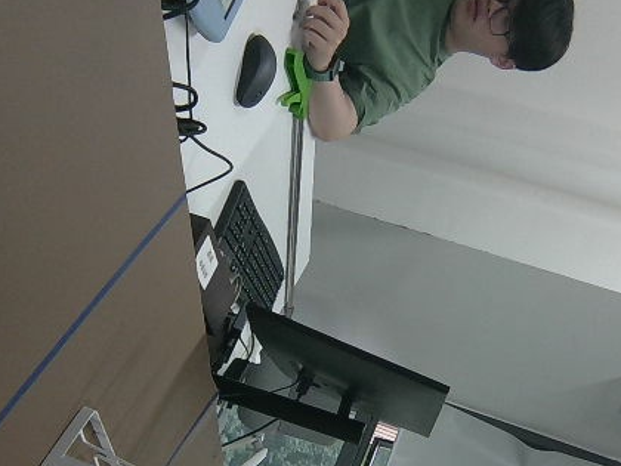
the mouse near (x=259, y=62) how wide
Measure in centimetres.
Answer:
~5.6 centimetres
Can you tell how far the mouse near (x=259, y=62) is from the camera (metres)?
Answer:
~1.038 metres
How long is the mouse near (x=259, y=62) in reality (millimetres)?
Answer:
~104 millimetres
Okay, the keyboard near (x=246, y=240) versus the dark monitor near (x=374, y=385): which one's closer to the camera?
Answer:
The dark monitor
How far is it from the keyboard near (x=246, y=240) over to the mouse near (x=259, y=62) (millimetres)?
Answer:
~327 millimetres
